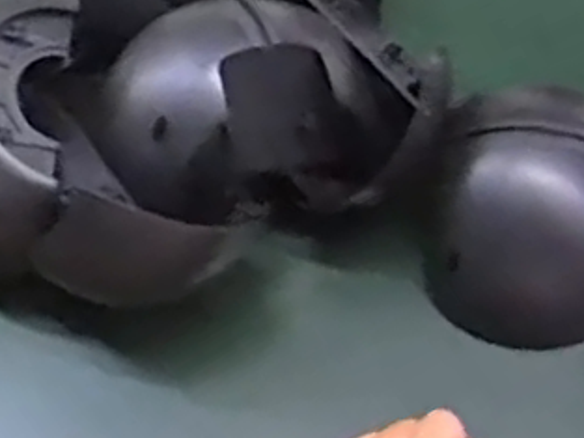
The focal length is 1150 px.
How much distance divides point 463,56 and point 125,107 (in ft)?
0.683

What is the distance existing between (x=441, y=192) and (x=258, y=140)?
8.6 centimetres

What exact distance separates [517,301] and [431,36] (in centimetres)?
18.2

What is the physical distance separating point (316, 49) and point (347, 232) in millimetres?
89

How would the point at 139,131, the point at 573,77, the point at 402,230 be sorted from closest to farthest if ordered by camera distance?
1. the point at 139,131
2. the point at 402,230
3. the point at 573,77

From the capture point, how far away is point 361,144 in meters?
0.496

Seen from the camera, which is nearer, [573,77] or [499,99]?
[499,99]

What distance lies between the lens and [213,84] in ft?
1.536

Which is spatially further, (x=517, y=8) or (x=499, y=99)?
(x=517, y=8)

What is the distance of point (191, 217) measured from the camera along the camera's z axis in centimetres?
46.5

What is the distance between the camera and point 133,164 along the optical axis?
18.34 inches

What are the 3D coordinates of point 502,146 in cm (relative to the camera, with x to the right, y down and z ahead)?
(9.3, -3.2, 50.0)

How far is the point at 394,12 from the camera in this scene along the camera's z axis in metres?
0.634

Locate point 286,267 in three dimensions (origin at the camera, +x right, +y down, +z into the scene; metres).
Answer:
(-0.002, 0.022, 0.537)

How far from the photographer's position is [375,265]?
525 mm

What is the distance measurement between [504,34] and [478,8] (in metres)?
0.023

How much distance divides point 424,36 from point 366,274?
161mm

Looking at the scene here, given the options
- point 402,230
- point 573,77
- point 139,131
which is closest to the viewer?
point 139,131

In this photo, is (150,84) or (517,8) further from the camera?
(517,8)

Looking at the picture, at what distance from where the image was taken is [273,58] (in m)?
0.485

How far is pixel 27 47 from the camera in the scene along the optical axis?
0.499 m

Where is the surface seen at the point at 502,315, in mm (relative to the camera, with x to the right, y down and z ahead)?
(93, 43, 504)

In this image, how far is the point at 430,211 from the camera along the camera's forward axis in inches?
20.33
